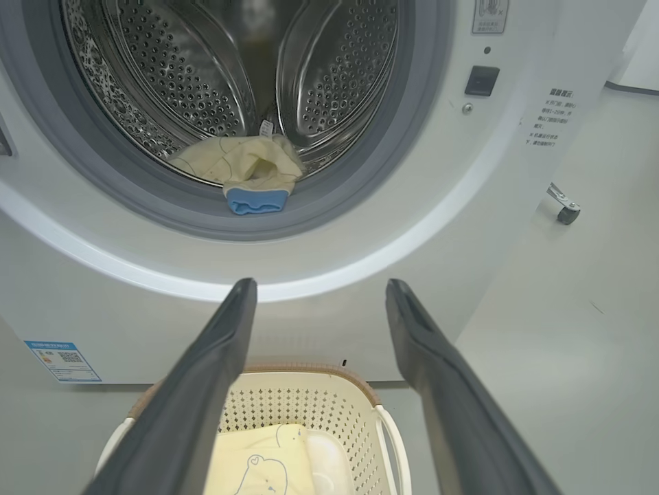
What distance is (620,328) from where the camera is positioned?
0.716 metres

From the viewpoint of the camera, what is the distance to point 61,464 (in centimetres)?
41.7

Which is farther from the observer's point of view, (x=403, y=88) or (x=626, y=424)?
(x=626, y=424)

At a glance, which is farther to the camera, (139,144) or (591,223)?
(591,223)

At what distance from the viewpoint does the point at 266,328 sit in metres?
0.418

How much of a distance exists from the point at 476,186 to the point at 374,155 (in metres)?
0.098

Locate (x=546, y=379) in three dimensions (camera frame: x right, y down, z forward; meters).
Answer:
(0.384, 0.234, 0.599)

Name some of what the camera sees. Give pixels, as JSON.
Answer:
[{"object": "perforated steel drum", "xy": [191, 69]}]

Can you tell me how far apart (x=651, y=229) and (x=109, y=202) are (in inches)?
55.20

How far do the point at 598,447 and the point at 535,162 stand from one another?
0.494m

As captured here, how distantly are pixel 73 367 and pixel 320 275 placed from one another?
371mm

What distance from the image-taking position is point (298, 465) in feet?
1.383

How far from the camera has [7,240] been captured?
30.1 centimetres

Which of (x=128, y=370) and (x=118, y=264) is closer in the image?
(x=118, y=264)

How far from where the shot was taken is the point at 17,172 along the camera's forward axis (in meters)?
0.277

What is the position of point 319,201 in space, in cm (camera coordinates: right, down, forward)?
(-0.9, -4.5, 32.7)

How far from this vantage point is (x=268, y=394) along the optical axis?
0.431 metres

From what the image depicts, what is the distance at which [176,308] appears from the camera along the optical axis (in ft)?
1.248
